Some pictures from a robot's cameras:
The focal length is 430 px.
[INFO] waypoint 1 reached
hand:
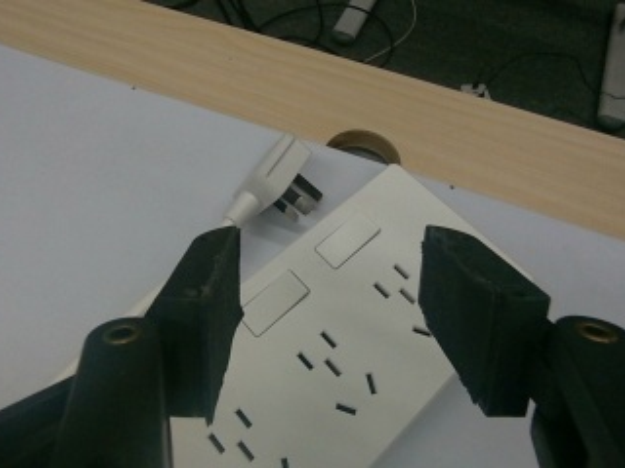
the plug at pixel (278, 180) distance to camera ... 194 millimeters.
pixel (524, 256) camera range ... 220 millimeters.
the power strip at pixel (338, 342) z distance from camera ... 170 millimeters.
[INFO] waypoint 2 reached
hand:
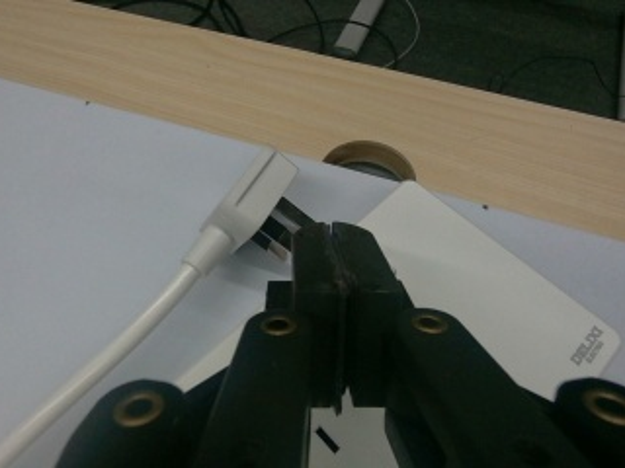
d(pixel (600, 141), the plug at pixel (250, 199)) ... 202 millimeters.
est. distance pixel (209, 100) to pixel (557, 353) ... 209 millimeters.
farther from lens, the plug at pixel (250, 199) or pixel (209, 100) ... Pixel (209, 100).
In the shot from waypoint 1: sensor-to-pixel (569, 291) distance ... 214 millimeters.
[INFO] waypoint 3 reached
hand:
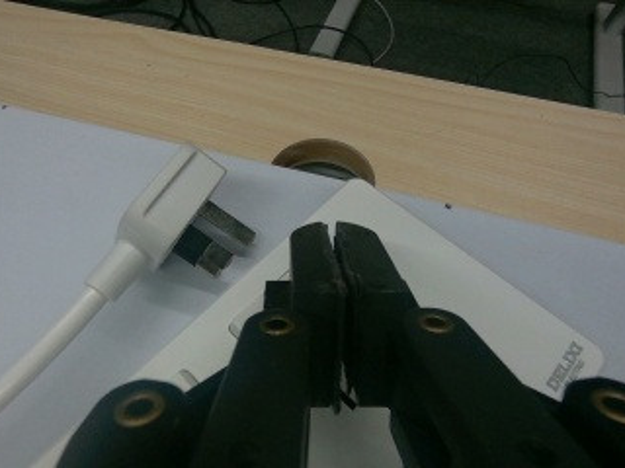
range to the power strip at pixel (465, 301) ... 116 millimeters.
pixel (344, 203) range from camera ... 132 millimeters.
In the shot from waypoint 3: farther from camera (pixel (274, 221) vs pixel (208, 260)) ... Pixel (274, 221).
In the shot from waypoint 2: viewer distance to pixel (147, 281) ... 165 millimeters.
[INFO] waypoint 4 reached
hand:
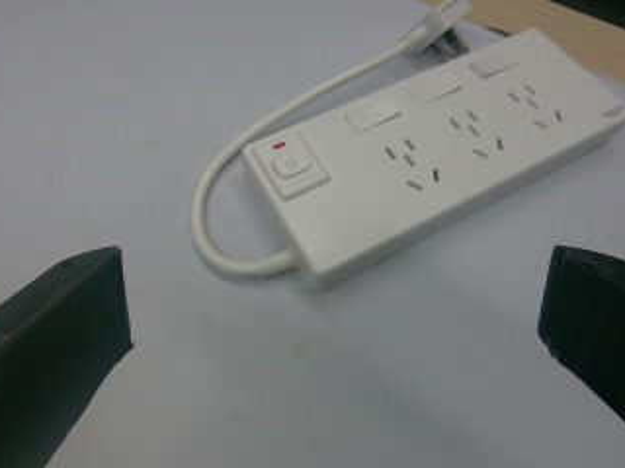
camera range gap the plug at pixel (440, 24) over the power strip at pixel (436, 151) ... 38 millimeters.
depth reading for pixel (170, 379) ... 199 millimeters.
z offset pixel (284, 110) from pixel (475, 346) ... 42 millimeters.
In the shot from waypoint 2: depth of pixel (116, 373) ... 146 millimeters.
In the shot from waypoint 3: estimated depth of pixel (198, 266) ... 147 millimeters.
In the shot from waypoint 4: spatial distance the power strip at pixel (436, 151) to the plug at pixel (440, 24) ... 97 millimeters.
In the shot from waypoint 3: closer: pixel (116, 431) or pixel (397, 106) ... Pixel (116, 431).
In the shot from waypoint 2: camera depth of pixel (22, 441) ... 116 millimeters.
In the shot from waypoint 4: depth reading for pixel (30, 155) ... 254 millimeters.
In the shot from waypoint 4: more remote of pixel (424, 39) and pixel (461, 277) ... Pixel (424, 39).
